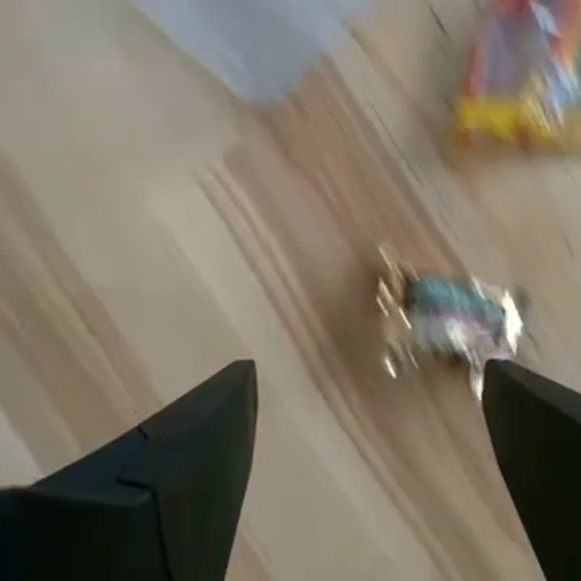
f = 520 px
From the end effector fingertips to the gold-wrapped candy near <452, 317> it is 6.7 centimetres.
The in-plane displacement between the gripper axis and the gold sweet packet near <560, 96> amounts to 6.4 centimetres to the right and 5.6 centimetres up.
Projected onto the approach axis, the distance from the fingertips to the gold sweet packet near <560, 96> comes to 8.2 centimetres.
